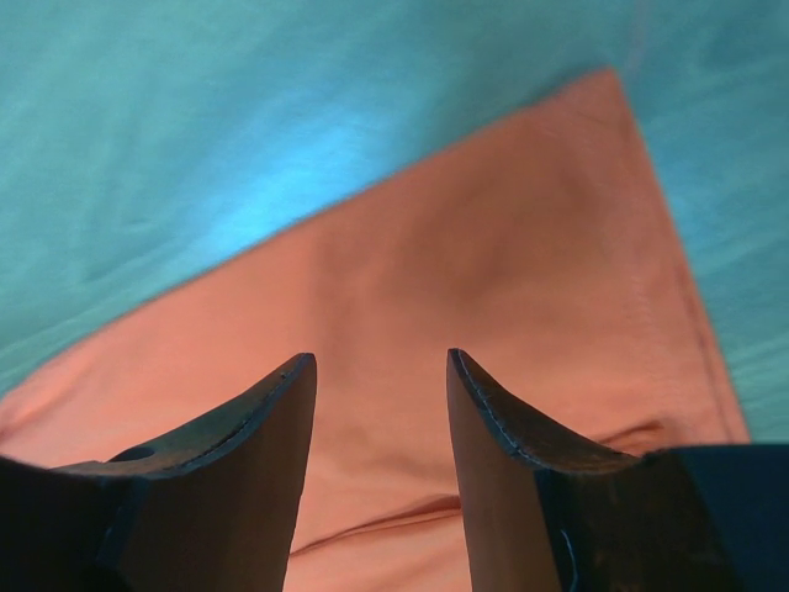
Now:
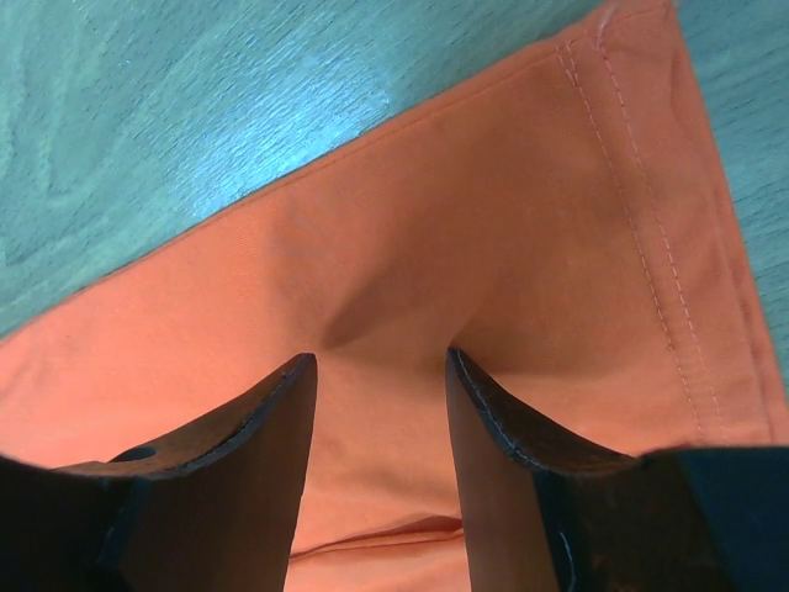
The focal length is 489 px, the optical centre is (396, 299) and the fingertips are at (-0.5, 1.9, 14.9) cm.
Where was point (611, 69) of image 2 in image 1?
[580, 130]
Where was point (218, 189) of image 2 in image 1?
[274, 216]
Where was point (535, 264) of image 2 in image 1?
[527, 279]
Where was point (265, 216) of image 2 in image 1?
[313, 236]
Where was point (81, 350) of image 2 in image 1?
[144, 355]
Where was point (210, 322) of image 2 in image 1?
[259, 327]
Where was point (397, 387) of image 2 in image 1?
[415, 382]
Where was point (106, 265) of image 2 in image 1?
[174, 279]
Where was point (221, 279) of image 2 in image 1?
[272, 289]
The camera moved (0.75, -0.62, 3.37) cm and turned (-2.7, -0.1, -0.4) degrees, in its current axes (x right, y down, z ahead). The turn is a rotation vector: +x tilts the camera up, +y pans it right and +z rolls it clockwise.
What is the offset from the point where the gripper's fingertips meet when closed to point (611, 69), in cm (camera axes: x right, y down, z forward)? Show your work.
Same point in image 1: (580, 130)
Lens distortion: small
Corrected for the turn = (580, 130) rotated by (2.7, 0.1, 0.4) degrees = (586, 105)
Parallax in y = 105 − 69 = 36 px
Pixels from centre = 105 − 299 = -194 px
Depth = (focal length × move down − pixels from centre × move ahead) ÷ parallax = (489 × (-0.62) − (-194) × 3.37) ÷ 36 = (-303.18 − (-653.78)) ÷ 36 = 350.6 ÷ 36 = 9.7 cm
Right of the camera = (x − centre x) × depth ÷ focal length = (611 − 396) × 9.7 ÷ 489 = 4.3 cm
Down from the camera = (y − centre y) × depth ÷ focal length = (69 − 299) × 9.7 ÷ 489 = -4.6 cm
Offset = (right, down, depth) − fingertips = (4.3, -4.6, 9.7) − (-0.5, 1.9, 14.9) = (4.8, -6.5, -5.2) cm
Would closing now pinch that exact spot? no
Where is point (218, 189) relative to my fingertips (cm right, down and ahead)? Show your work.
Same point in image 1: (274, 216)
Lens distortion: small
Corrected for the turn = (274, 216) rotated by (2.7, 0.1, 0.4) degrees = (274, 191)
Parallax in x = 274 − 218 = 56 px
Pixels from centre = 274 − 396 = -122 px
Depth = (focal length × move right − pixels from centre × move ahead) ÷ parallax = (489 × 0.75 − (-122) × 3.37) ÷ 56 = (366.75 − (-411.14)) ÷ 56 = 777.89 ÷ 56 = 13.9 cm
Right of the camera = (x − centre x) × depth ÷ focal length = (218 − 396) × 13.9 ÷ 489 = -5.1 cm
Down from the camera = (y − centre y) × depth ÷ focal length = (189 − 299) × 13.9 ÷ 489 = -3.1 cm
Offset = (right, down, depth) − fingertips = (-5.1, -3.1, 13.9) − (-0.5, 1.9, 14.9) = (-4.6, -5.0, -1.0) cm
Would closing now pinch that exact spot? no
